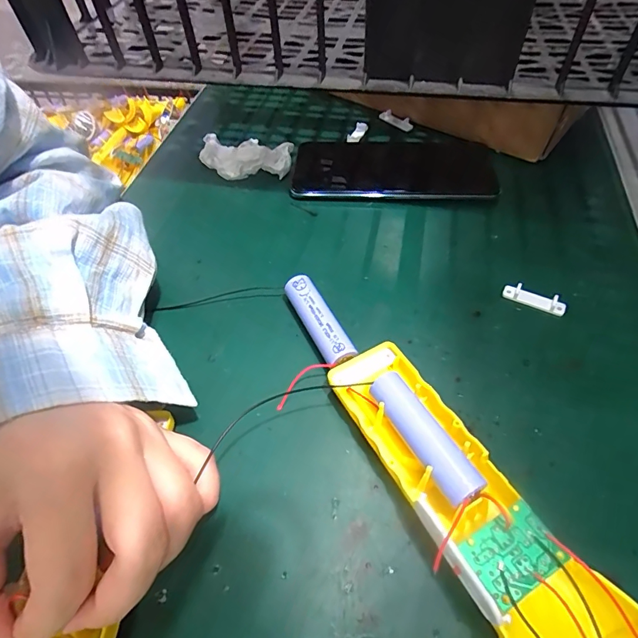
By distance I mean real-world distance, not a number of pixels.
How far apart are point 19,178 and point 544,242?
0.344 meters

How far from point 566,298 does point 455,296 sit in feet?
0.223

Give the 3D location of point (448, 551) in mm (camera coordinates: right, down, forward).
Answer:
(50, 89, 164)

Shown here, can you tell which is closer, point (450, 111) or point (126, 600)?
point (126, 600)

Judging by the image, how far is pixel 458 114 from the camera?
0.357 meters

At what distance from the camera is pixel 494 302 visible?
0.277m

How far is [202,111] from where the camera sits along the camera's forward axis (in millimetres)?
438

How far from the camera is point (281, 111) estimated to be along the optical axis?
1.398ft

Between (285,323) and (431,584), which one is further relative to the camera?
(285,323)

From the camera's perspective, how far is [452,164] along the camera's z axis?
0.358m

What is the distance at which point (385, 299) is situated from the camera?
0.283m

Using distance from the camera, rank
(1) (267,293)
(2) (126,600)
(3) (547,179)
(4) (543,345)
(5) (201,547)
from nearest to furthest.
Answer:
1. (2) (126,600)
2. (5) (201,547)
3. (4) (543,345)
4. (1) (267,293)
5. (3) (547,179)

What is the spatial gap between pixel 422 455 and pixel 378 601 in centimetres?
6.3

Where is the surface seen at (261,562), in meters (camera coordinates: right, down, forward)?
(-0.025, 0.108, 0.190)

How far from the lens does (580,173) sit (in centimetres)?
34.9

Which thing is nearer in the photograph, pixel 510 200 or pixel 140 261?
pixel 140 261

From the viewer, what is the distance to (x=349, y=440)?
225mm

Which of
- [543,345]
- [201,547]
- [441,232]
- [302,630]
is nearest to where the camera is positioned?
[302,630]

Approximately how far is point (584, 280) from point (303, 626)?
0.848 feet

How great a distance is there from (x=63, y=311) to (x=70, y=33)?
21.2 cm

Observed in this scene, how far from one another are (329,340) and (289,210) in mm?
141

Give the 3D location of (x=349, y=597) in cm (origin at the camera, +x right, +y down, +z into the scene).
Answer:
(1.3, 11.8, 18.1)

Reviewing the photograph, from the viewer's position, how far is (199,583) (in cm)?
18.7
